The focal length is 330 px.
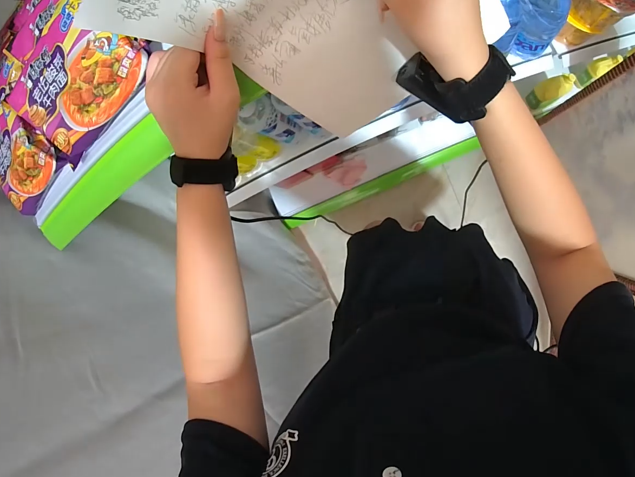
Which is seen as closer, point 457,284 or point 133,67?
point 133,67

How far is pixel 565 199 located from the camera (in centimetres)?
22.6

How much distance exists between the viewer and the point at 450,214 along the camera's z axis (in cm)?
125.1

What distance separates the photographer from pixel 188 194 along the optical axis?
266 millimetres

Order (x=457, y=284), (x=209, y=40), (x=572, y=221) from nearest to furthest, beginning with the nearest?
(x=209, y=40) < (x=572, y=221) < (x=457, y=284)

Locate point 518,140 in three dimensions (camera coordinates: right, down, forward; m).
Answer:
(0.147, -0.072, 0.205)

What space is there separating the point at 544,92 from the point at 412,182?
63.2cm

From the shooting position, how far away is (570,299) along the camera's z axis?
21.9 cm

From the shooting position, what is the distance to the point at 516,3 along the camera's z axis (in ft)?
1.129

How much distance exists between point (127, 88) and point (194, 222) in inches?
5.54

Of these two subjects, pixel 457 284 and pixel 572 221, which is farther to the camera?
pixel 457 284

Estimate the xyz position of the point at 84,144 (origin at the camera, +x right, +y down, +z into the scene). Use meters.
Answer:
(-0.249, -0.092, 0.275)

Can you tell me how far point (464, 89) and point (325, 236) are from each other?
1.221m

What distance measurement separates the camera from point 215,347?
0.292 metres

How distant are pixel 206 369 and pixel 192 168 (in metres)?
0.186

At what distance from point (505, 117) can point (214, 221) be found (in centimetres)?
24.9

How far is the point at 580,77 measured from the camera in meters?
0.846

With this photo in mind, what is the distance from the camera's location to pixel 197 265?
281mm

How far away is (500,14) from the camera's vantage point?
21.0 cm

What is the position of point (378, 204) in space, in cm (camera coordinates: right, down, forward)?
(25.2, -14.0, 135.2)

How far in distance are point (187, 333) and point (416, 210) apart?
114.9 centimetres

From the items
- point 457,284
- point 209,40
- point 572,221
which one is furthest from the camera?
point 457,284
